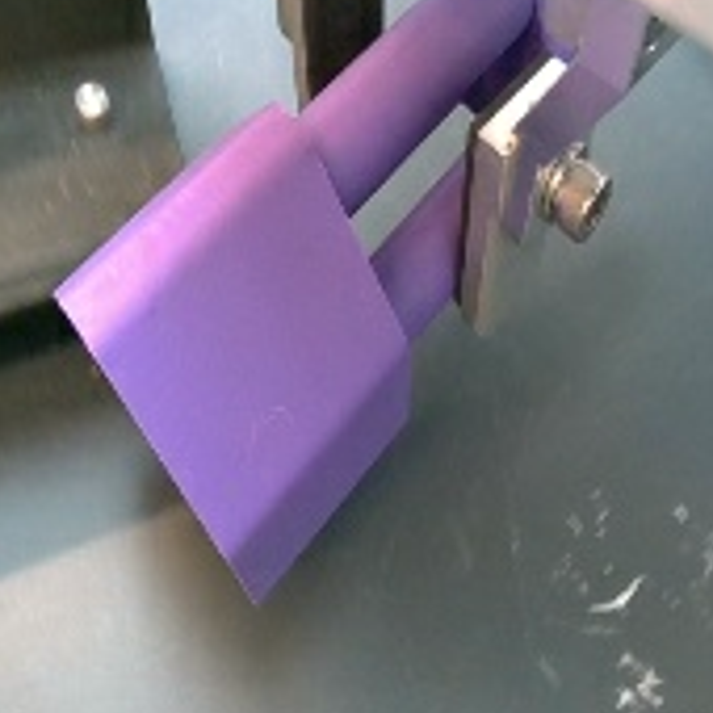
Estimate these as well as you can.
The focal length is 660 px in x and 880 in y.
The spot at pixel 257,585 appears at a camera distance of 0.12 m.
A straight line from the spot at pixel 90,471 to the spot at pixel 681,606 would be 0.14 m long.
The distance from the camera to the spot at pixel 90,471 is 0.16 m.
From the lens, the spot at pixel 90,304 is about 0.09 m away.
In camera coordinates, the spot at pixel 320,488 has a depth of 0.12 m.
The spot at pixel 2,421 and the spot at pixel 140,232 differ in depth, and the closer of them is the spot at pixel 140,232.
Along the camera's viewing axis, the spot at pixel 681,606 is 0.15 m out.
